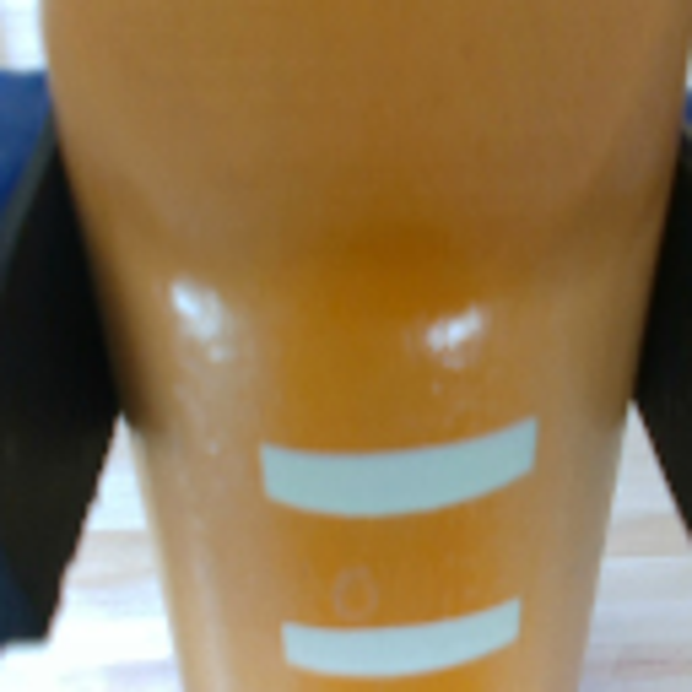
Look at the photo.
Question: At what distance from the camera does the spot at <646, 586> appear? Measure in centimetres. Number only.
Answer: 48.7

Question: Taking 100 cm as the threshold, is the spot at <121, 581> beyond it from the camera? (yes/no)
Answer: No.

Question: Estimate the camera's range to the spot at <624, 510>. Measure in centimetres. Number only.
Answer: 44.6

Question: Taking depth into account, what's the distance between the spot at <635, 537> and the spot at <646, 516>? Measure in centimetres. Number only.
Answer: 1.8

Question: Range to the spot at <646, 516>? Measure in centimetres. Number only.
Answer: 44.9

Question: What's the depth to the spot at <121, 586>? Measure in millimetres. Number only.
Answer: 486

